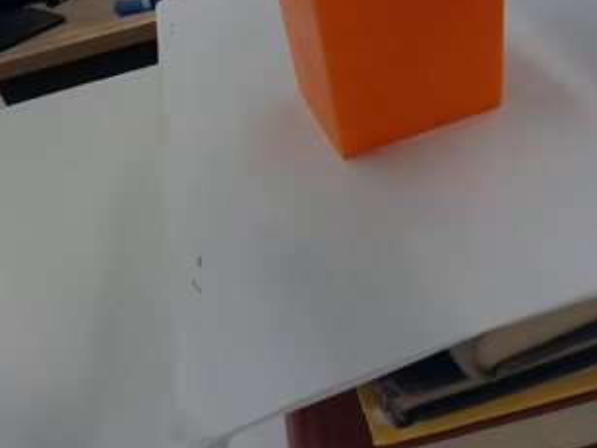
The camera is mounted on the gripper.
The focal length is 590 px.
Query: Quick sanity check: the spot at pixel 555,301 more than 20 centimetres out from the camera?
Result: no
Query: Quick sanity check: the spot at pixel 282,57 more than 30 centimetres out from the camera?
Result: no
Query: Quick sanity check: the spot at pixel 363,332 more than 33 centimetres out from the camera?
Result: no
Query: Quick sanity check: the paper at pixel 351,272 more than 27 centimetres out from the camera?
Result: no
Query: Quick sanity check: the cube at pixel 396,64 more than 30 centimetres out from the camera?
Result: no
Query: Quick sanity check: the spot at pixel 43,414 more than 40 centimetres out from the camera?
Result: no
